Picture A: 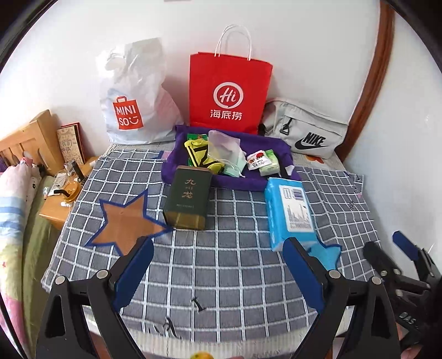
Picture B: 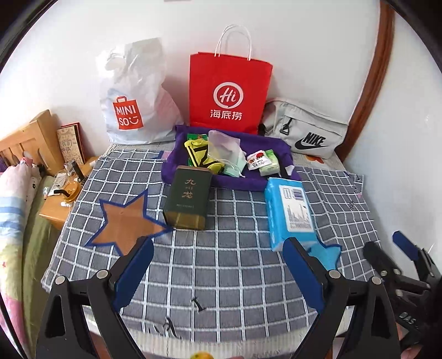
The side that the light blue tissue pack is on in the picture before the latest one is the right.
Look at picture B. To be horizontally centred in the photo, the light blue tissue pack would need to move left.
